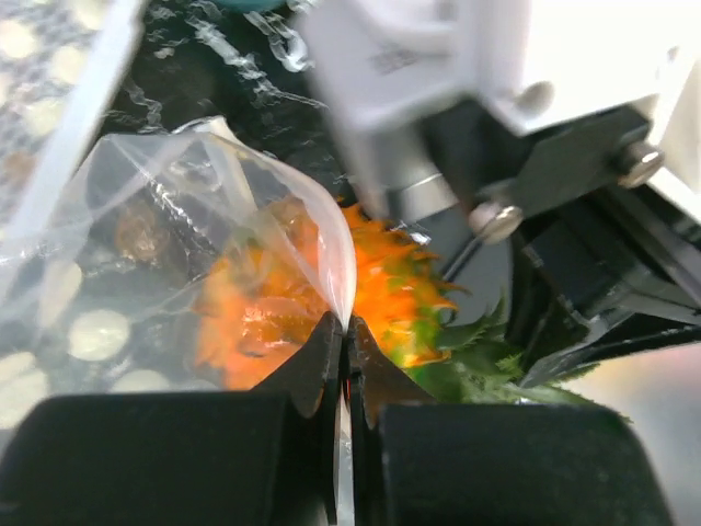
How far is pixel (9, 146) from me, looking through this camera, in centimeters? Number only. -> 30.7
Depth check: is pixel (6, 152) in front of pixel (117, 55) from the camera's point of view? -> No
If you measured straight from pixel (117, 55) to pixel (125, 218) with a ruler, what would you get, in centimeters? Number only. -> 8.9
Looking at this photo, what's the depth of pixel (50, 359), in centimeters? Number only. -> 26.1
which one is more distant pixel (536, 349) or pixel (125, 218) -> pixel (125, 218)
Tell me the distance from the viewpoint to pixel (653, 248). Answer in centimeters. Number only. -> 8.9
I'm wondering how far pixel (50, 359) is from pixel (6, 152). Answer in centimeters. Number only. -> 16.1
